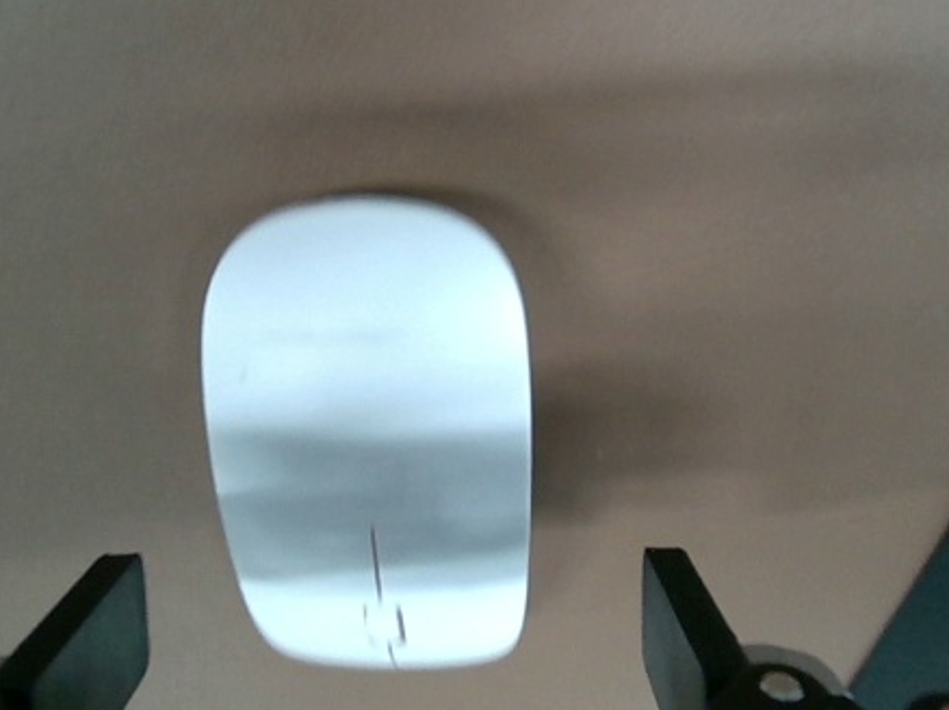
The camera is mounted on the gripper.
Operator: How wide should I open the fingers to get around the small white oval mouse in inches? Return JSON.
Robot: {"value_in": 2.3}
Operator: What's the depth of the small white oval mouse in this frame in inches? Return JSON.
Robot: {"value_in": 5.9}
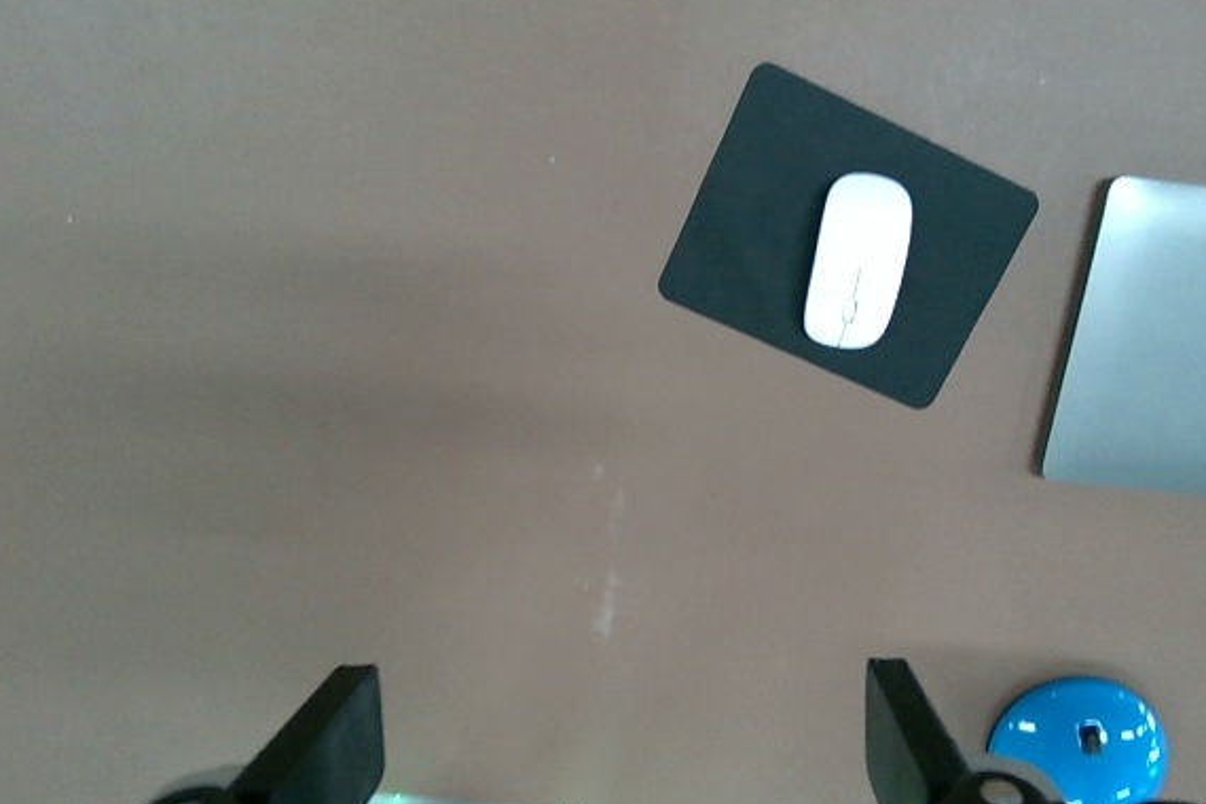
Operator: How wide should I open the fingers to get around the mouse in inches? Return JSON.
Robot: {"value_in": 2.3}
Operator: What's the depth of the mouse in this frame in inches? Return JSON.
Robot: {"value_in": 20.8}
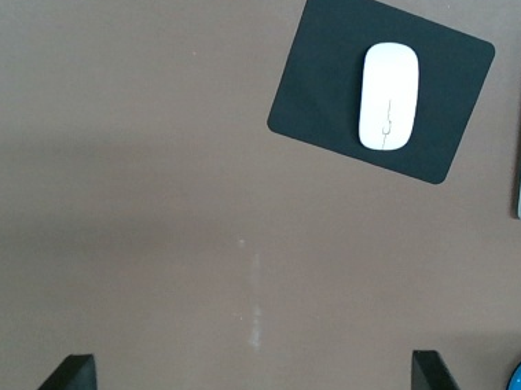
Operator: What's the depth of the mouse in this frame in inches? Return JSON.
Robot: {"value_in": 21.9}
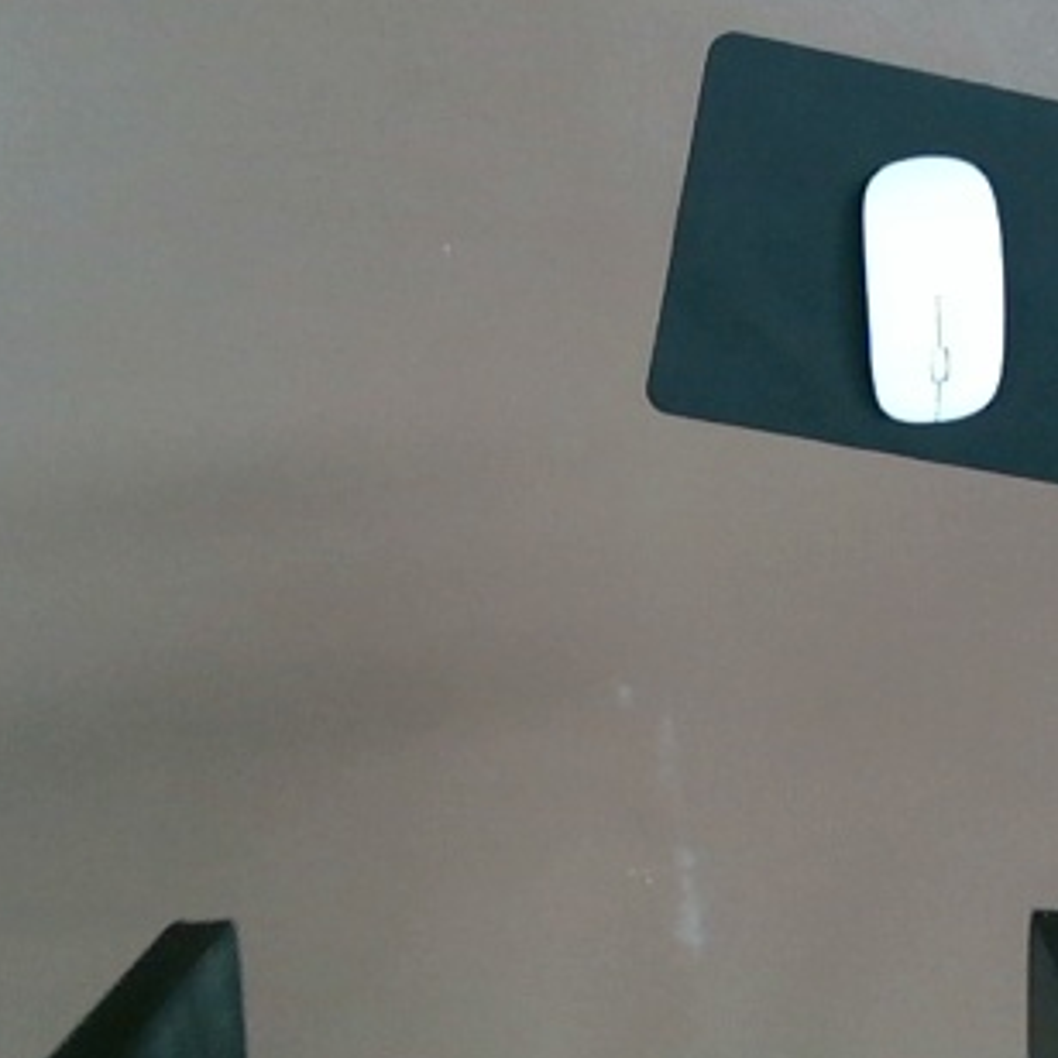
Operator: What's the depth of the mouse in this frame in inches? Return JSON.
Robot: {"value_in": 22.3}
